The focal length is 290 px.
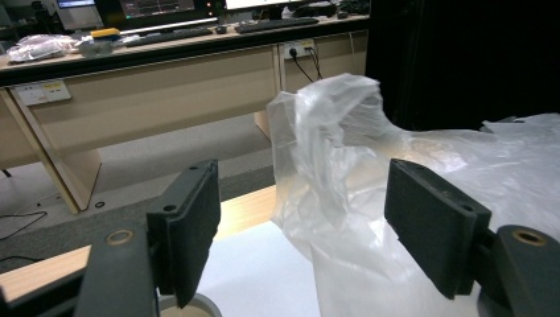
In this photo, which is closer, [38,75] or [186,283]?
[186,283]

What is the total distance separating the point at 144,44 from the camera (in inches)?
54.15

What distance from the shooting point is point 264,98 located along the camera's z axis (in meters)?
1.66

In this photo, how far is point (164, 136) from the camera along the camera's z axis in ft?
7.47

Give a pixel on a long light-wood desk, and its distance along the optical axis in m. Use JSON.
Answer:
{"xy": [144, 85], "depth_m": 1.355}

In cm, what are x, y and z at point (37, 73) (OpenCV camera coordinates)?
(-90.9, -32.1, 106.7)

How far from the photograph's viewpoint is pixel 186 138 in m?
2.22

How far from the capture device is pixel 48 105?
1.24 meters

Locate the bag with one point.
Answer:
[330,152]

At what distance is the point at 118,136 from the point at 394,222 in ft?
5.18

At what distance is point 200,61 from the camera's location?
1405mm

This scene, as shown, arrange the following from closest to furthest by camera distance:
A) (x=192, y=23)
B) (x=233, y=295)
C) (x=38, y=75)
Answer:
(x=233, y=295) → (x=38, y=75) → (x=192, y=23)

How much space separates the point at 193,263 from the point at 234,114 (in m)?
1.60

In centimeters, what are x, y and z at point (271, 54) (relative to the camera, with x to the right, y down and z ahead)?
(-4.5, -55.9, 153.8)

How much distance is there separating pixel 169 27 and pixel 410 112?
1387mm

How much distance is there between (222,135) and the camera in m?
2.23

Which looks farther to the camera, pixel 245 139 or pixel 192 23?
pixel 245 139

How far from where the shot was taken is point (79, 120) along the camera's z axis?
131.8cm

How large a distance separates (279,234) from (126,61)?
1.08 meters
